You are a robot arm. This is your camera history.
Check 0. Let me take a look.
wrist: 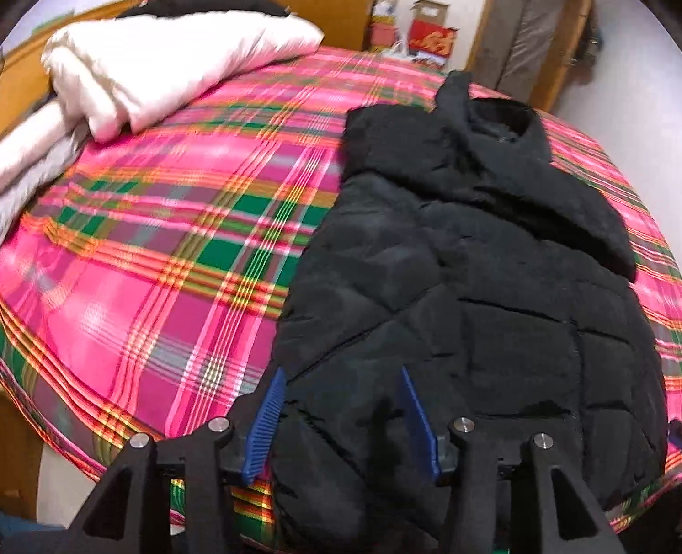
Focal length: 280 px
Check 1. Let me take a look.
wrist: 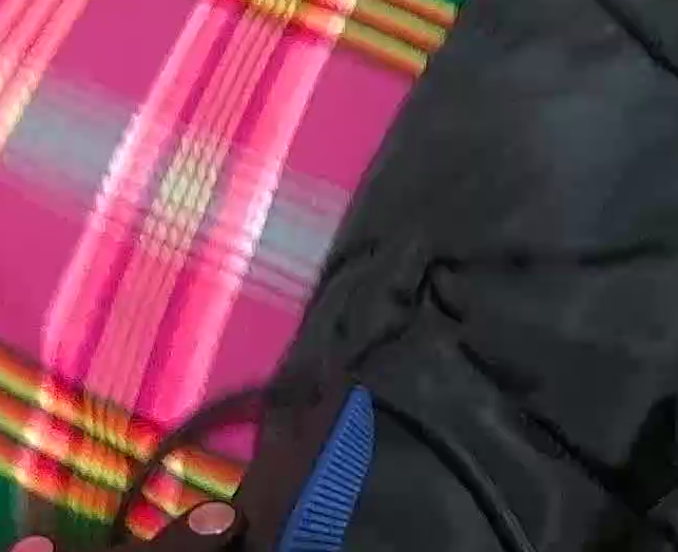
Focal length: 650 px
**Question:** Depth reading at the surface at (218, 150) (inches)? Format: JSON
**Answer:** {"result_in": 6.5}

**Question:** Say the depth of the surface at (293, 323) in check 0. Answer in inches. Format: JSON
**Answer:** {"result_in": 6.6}

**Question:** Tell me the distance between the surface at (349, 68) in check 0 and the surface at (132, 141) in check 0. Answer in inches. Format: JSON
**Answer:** {"result_in": 27.4}

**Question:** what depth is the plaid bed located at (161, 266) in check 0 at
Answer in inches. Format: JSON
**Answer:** {"result_in": 8.6}

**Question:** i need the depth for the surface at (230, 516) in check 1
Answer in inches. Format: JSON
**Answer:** {"result_in": 3.4}

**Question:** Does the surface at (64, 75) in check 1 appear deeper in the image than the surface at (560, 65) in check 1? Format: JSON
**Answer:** {"result": true}

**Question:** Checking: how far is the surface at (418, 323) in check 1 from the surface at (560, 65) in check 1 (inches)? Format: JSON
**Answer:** {"result_in": 2.7}

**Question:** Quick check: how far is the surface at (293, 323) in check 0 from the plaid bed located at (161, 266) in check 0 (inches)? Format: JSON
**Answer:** {"result_in": 5.9}

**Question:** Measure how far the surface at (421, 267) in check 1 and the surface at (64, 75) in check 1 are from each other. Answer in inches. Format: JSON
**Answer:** {"result_in": 4.5}

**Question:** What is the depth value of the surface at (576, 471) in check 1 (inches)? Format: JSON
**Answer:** {"result_in": 5.3}

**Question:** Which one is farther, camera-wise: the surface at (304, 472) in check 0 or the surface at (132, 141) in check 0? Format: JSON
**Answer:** {"result": "surface at (132, 141) in check 0"}

